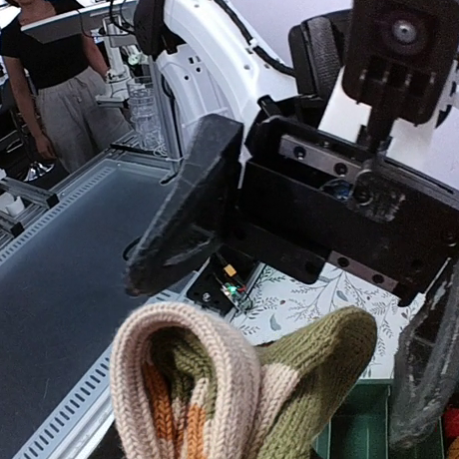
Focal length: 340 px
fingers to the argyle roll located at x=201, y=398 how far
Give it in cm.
3.4
